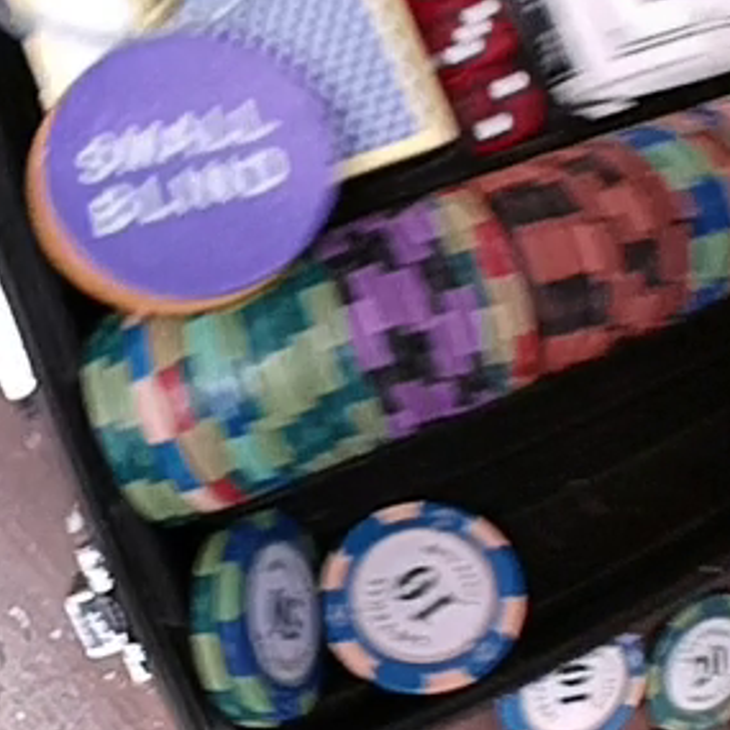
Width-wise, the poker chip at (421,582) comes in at 41 mm.
